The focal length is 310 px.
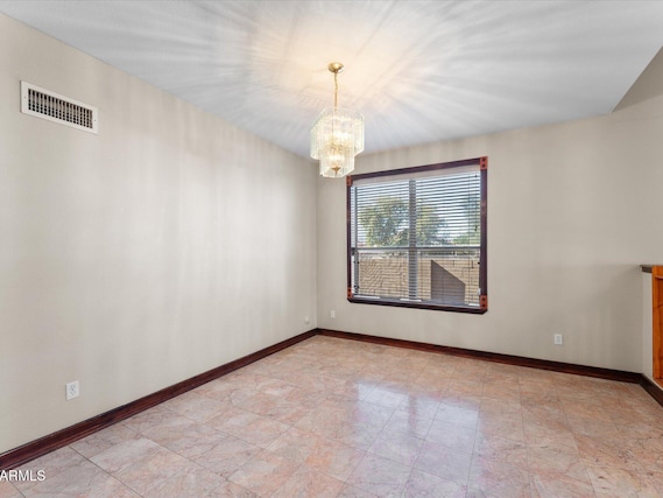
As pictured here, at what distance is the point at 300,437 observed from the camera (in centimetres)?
218

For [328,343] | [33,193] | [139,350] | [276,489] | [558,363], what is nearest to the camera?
[276,489]

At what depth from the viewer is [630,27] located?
1.92 meters

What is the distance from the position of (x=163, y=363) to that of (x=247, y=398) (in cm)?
80

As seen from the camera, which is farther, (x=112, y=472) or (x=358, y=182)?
(x=358, y=182)

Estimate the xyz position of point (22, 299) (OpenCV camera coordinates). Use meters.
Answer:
(-1.93, 0.31, 1.99)

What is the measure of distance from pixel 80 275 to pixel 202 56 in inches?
71.1

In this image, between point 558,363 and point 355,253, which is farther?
point 355,253

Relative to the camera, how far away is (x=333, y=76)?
8.21ft

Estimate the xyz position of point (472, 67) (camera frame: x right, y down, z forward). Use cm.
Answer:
(107, -137, 236)

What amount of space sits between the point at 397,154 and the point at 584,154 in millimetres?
2079

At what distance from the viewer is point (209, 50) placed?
7.32ft

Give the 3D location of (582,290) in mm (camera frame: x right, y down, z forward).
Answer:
(2652, 443, 3290)

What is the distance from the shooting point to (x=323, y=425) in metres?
2.35

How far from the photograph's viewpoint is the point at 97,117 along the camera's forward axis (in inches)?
93.5

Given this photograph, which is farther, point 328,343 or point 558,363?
point 328,343

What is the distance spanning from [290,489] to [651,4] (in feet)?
10.9

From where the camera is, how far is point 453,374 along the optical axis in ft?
10.8

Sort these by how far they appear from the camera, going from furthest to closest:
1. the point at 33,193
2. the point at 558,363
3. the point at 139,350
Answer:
1. the point at 558,363
2. the point at 139,350
3. the point at 33,193

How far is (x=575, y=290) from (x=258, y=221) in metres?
3.64

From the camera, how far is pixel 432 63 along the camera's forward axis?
2318 mm

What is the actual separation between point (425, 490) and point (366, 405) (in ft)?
3.26

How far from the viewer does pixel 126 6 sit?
1845 millimetres
